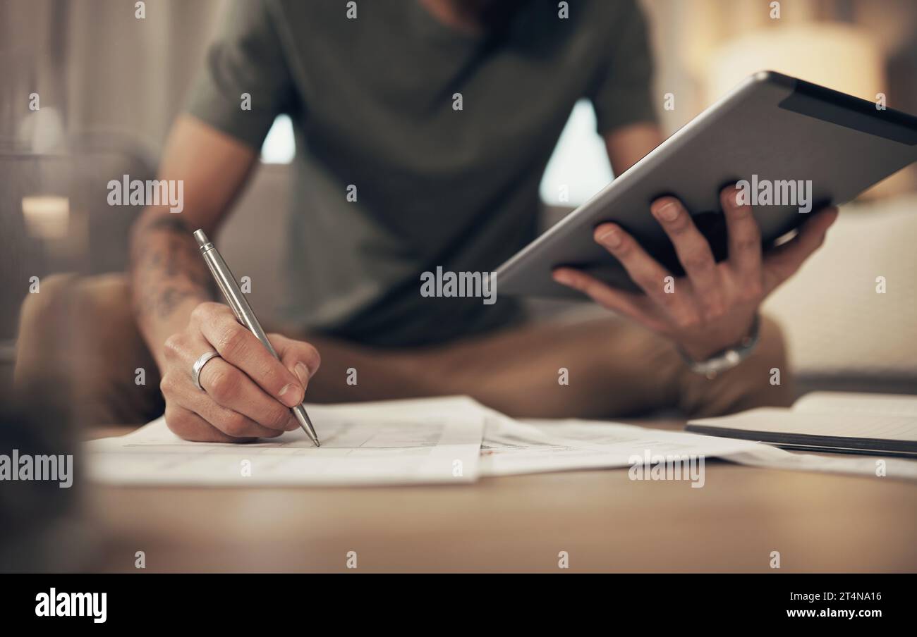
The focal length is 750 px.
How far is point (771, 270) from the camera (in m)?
0.645
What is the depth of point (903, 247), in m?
1.198
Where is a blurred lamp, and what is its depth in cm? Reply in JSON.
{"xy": [801, 58], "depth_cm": 167.9}
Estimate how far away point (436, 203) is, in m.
1.027
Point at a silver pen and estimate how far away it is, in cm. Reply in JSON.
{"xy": [244, 313], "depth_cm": 47.9}
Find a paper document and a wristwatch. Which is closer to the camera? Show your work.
Paper document: at (302, 463), depth ≈ 40.9 cm
Wristwatch: at (725, 355), depth ≈ 70.6 cm
Compare the depths: 40.9 < 70.6
Answer: paper document
